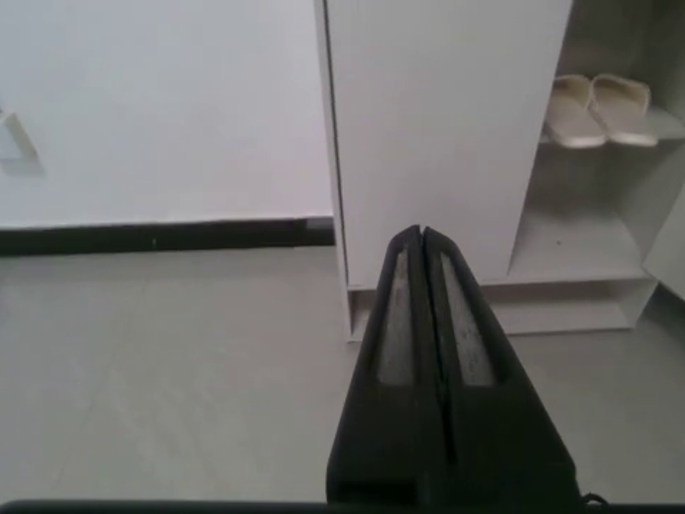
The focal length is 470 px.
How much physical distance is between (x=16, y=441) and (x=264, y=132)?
0.606 meters

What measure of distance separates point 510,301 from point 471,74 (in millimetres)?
451

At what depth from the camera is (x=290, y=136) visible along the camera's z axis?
83.0 centimetres

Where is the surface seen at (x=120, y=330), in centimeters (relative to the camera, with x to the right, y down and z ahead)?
(-38.9, 13.0, 86.1)

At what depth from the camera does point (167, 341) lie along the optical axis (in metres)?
0.834

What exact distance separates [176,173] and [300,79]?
29.4cm

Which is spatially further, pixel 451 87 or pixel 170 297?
pixel 170 297

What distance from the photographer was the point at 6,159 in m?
0.851

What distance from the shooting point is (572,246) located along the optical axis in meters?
0.746

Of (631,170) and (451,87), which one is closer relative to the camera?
(451,87)

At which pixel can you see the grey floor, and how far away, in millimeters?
(143, 373), 793 millimeters

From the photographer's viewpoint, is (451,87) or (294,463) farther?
(294,463)

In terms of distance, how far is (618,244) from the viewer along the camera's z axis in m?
0.742

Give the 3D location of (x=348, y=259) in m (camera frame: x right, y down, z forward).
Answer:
(0.010, 0.003, 0.645)

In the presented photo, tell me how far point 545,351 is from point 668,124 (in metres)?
0.392

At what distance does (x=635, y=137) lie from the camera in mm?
561

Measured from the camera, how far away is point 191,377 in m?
0.780

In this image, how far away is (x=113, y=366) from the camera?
31.79 inches
